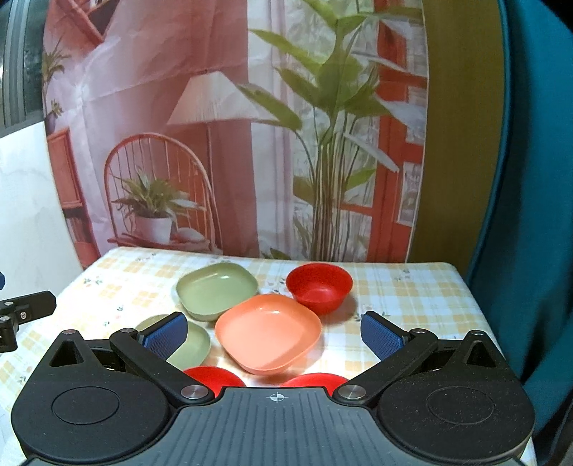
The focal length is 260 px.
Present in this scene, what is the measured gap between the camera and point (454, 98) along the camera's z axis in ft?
1.485

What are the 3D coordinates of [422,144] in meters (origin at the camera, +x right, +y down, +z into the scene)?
(0.326, -0.234, 0.491)

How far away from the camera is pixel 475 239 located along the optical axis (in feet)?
2.013

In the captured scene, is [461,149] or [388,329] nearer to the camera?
[388,329]

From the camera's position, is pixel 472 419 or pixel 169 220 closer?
pixel 472 419

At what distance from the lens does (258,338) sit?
41.4 cm

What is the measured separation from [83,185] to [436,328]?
1.103 m

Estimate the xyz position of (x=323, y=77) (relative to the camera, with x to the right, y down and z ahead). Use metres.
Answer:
(0.105, -0.365, 0.475)

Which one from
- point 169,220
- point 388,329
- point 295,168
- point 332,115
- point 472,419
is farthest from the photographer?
point 169,220

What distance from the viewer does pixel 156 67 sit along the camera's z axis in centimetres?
52.0

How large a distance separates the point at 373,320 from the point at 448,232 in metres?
0.659

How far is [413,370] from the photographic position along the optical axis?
64mm

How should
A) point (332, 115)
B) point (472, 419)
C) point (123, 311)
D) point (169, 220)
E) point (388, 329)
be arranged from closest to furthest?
point (472, 419) < point (388, 329) < point (123, 311) < point (332, 115) < point (169, 220)

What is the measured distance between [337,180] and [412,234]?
0.232 m

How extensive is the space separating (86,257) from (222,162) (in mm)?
785

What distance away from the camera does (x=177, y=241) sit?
778mm

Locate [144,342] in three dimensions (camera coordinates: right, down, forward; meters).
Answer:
(-0.046, 0.033, 0.083)

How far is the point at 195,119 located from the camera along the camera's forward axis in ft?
1.899

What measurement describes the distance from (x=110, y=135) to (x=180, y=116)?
0.877ft

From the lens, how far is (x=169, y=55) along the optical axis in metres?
0.500

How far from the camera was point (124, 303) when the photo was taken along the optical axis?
19.68 inches

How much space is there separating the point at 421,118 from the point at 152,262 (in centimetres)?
73.2

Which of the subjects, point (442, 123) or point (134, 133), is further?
point (134, 133)
